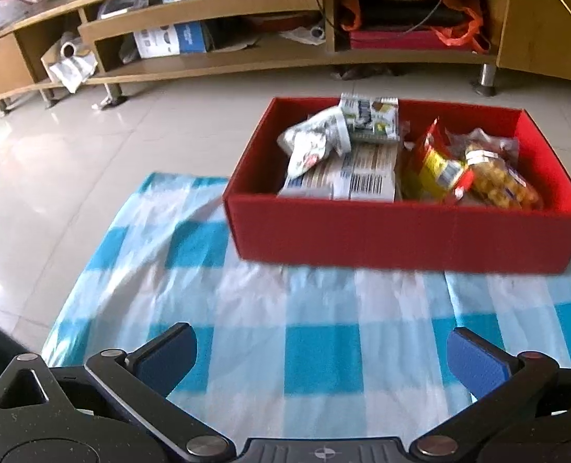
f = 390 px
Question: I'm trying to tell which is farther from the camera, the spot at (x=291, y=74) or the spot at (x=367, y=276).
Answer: spot at (x=291, y=74)

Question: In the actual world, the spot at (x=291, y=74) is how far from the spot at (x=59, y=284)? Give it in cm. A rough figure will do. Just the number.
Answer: 81

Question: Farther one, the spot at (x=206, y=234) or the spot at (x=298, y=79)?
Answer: spot at (x=298, y=79)

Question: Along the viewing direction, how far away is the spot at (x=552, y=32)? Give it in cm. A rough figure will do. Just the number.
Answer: 64

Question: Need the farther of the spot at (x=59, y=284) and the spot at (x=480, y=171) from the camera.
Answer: spot at (x=59, y=284)

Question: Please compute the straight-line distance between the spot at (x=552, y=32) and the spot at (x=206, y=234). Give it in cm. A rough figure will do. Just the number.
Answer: 85

